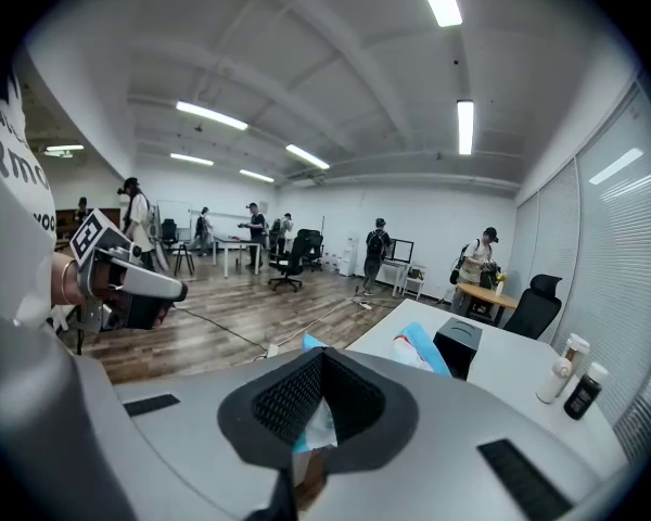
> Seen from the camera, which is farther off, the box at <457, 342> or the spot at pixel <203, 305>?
The spot at pixel <203, 305>, it's more distant.
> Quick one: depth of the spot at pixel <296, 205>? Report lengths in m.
The depth is 6.153 meters.
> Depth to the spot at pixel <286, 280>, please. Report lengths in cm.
Depth: 307.7 centimeters.
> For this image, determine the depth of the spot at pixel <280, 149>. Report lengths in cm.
Close to 410.3 centimeters.
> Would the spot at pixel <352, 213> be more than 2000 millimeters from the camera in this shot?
Yes
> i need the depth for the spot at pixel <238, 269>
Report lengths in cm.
Looks like 357.4 centimeters.
